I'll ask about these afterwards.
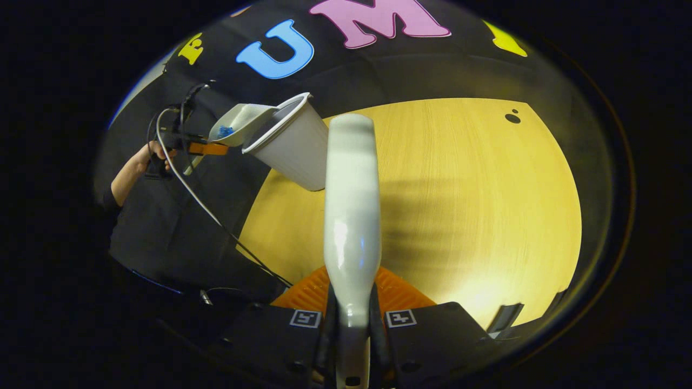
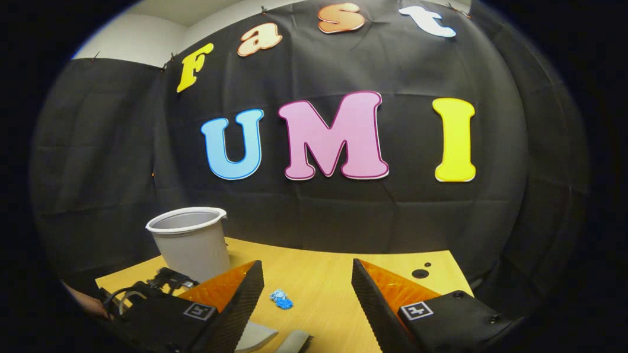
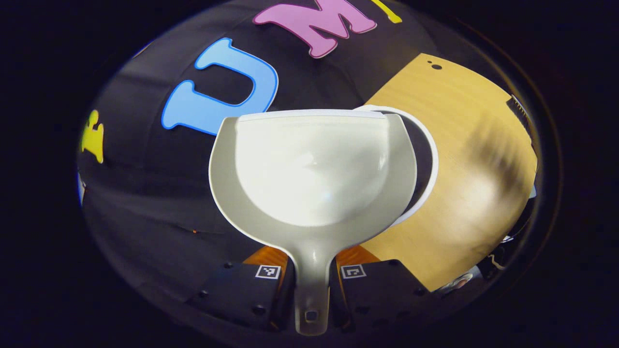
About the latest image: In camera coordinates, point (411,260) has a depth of 20.0cm.
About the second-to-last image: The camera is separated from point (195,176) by 74.4cm.
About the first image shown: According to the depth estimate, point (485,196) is 26.9cm from the camera.
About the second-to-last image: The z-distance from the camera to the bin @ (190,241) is 31.7cm.
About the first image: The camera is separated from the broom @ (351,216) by 9.7cm.
